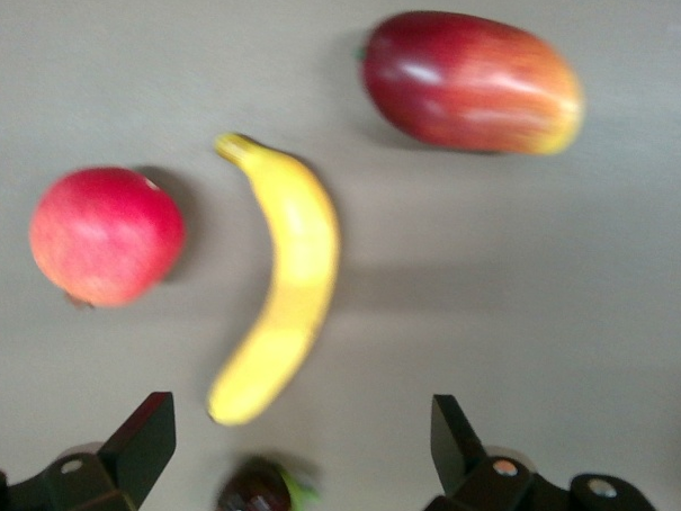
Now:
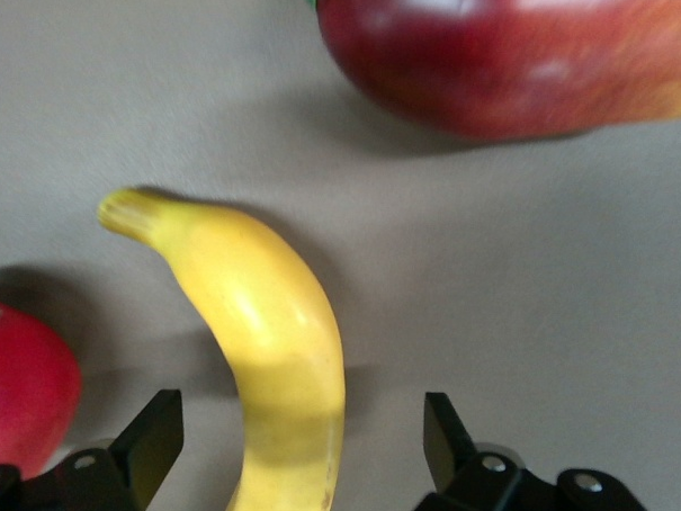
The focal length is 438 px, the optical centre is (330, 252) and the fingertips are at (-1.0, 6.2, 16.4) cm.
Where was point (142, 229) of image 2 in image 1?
[240, 157]
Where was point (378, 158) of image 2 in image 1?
[379, 145]
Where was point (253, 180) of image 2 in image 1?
[305, 143]
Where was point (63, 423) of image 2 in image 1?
[175, 255]
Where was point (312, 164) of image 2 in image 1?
[340, 141]
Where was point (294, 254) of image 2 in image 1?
[324, 190]
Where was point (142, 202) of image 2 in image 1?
[242, 142]
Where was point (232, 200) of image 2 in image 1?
[291, 152]
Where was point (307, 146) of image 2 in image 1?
[339, 130]
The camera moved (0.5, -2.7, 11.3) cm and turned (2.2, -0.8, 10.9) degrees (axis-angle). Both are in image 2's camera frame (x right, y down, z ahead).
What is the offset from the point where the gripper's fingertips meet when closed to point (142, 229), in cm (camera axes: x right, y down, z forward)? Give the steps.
Same point in image 1: (240, 157)
Lens distortion: small
Without the rotation = (240, 157) rotated by (-2.2, 0.8, -10.9) degrees = (232, 193)
Parallax in x = 232 - 142 = 90 px
Pixels from centre = 232 - 330 = -98 px
Depth = (focal length · move right - pixels from centre · move ahead) / parallax = (438 · 0.5 - (-98) · 11.3) / 90 = (219 - (-1107.4)) / 90 = 1326.4 / 90 = 14.7 cm
Right of the camera = (x - centre x) · depth / focal length = (142 - 330) · 14.7 / 438 = -6.3 cm
Down from the camera = (y - centre y) · depth / focal length = (229 - 252) · 14.7 / 438 = -0.8 cm
From the fingertips = (right, down, depth) - fingertips = (-6.3, -0.8, 14.7) - (-1.0, 6.2, 16.4) = (-5.3, -7.0, -1.7) cm
Is that point where the fingertips would close? no
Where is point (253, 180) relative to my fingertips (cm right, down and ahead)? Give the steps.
Same point in image 1: (305, 143)
Lens distortion: small
Without the rotation = (305, 143) rotated by (-2.2, 0.8, -10.9) degrees = (293, 167)
Parallax in x = 293 - 253 = 40 px
Pixels from centre = 293 - 330 = -37 px
Depth = (focal length · move right - pixels from centre · move ahead) / parallax = (438 · 0.5 - (-37) · 11.3) / 40 = (219 - (-418.1)) / 40 = 637.1 / 40 = 15.9 cm
Right of the camera = (x - centre x) · depth / focal length = (253 - 330) · 15.9 / 438 = -2.8 cm
Down from the camera = (y - centre y) · depth / focal length = (180 - 252) · 15.9 / 438 = -2.6 cm
From the fingertips = (right, down, depth) - fingertips = (-2.8, -2.6, 15.9) - (-1.0, 6.2, 16.4) = (-1.8, -8.8, -0.5) cm
Is that point where the fingertips would close? no
